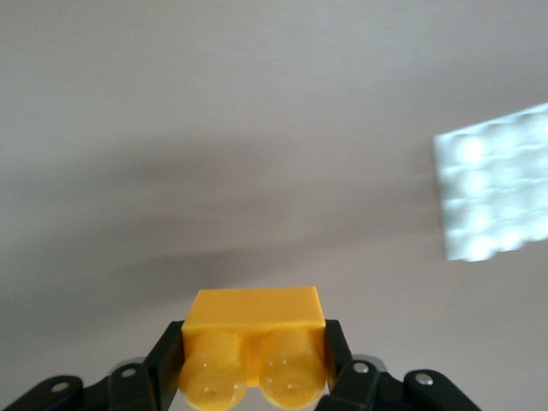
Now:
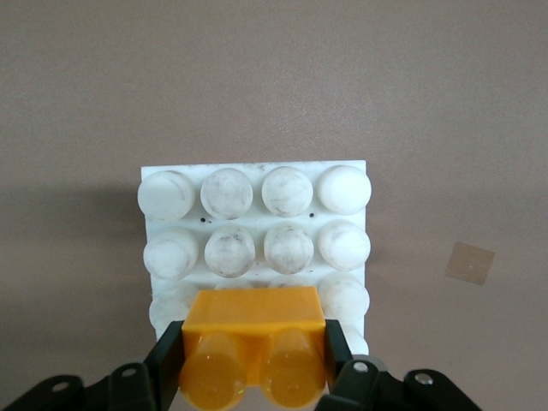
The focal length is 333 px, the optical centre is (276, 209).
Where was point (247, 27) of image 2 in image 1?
[495, 25]
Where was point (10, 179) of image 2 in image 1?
[356, 163]
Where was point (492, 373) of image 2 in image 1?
out of view
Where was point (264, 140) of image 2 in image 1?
[504, 98]
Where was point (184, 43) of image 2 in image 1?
[455, 47]
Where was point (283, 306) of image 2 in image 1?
moved
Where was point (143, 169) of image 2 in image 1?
[437, 136]
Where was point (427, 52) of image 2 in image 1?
out of view
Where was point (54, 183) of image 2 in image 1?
[381, 159]
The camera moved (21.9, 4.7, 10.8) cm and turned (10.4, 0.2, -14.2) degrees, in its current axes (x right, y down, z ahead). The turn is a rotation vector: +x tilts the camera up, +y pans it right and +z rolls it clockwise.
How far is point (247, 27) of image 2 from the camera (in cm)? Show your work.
Match in image 1: (495, 25)
Lens distortion: small
Without the rotation = (495, 25) rotated by (-10.4, -0.2, 14.2) degrees = (508, 151)
Parallax in x = 508 - 247 = 261 px
Pixels from centre = 508 - 276 = 232 px
Depth = (focal length × move right - pixels from centre × move ahead) / parallax = (333 × 21.9 - 232 × 10.8) / 261 = (7292.7 - 2505.6) / 261 = 4787.1 / 261 = 18.3 cm
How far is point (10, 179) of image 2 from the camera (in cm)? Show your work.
Match in image 1: (356, 163)
Lens distortion: small
Without the rotation = (356, 163) rotated by (-10.4, -0.2, 14.2) degrees = (356, 244)
Parallax in x = 356 - 10 = 346 px
Pixels from centre = 356 - 276 = 80 px
Depth = (focal length × move right - pixels from centre × move ahead) / parallax = (333 × 21.9 - 80 × 10.8) / 346 = (7292.7 - 864) / 346 = 6428.7 / 346 = 18.6 cm
